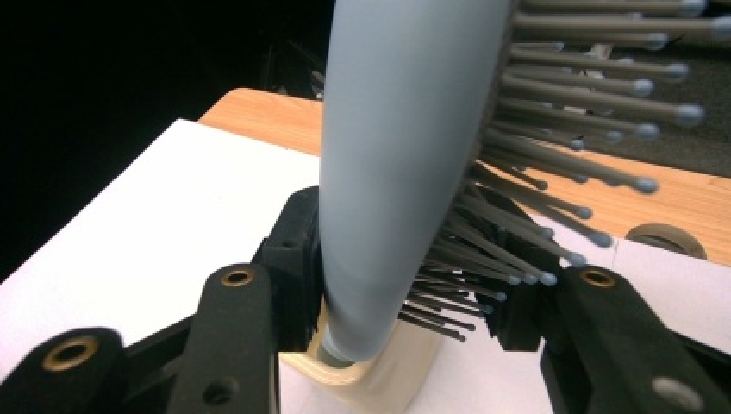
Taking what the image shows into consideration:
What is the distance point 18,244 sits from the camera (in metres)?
0.88

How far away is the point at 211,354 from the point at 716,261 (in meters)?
0.34

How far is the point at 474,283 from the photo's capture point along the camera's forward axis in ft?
0.28

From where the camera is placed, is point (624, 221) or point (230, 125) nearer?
point (624, 221)

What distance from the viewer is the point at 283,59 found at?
1.40 m

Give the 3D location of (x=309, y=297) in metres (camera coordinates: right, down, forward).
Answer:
(-0.012, 0.019, 0.079)

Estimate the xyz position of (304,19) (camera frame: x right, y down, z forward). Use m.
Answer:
(-0.229, -0.707, 1.413)

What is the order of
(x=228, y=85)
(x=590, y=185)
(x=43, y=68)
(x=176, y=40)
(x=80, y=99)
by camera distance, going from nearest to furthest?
(x=590, y=185) → (x=43, y=68) → (x=80, y=99) → (x=176, y=40) → (x=228, y=85)

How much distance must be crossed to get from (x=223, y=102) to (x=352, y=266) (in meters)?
0.54

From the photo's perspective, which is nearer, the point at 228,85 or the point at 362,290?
the point at 362,290

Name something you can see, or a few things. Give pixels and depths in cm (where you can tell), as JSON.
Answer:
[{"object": "cup", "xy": [380, 373]}, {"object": "hairbrush", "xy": [397, 156], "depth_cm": 5.3}]

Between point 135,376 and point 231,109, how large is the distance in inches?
20.27

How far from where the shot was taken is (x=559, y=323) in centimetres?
6.9

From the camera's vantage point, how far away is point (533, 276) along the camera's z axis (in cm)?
7.3

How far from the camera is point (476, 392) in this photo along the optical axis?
22.9cm

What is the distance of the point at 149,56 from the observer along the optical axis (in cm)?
105.4

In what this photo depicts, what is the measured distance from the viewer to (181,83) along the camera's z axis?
1164 mm

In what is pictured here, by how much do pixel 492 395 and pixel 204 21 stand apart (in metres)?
1.32
